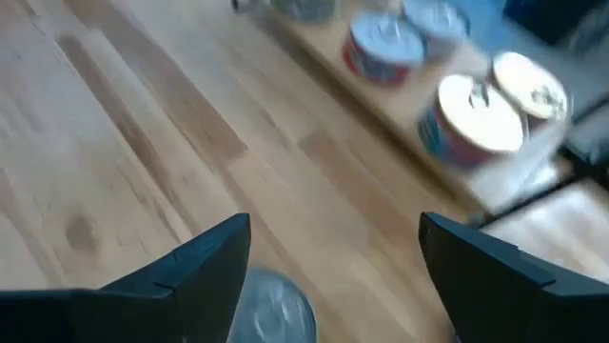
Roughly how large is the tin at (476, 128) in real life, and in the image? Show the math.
Actual size ≈ 7.7 cm
Opposite edges: (433, 105), (517, 150)
Apparent size = sqrt((517 - 433)^2 + (150 - 105)^2) = 95 px
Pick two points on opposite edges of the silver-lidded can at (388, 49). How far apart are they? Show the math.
Actual size ≈ 8.0 cm
Opposite edges: (347, 39), (424, 58)
Apparent size = sqrt((424 - 347)^2 + (58 - 39)^2) = 79 px
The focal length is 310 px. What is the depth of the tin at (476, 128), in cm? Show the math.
Depth = focal length * actual size / apparent size = 310 * 7.7 / 95 = 25.1 cm
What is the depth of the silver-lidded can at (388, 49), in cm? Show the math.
Depth = focal length * actual size / apparent size = 310 * 8.0 / 79 = 31.4 cm
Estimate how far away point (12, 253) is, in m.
0.22
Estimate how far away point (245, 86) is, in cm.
34.8
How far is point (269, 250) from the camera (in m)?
0.26
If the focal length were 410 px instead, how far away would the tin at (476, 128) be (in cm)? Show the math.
Depth = focal length * actual size / apparent size = 410 * 7.7 / 95 = 33.2 cm
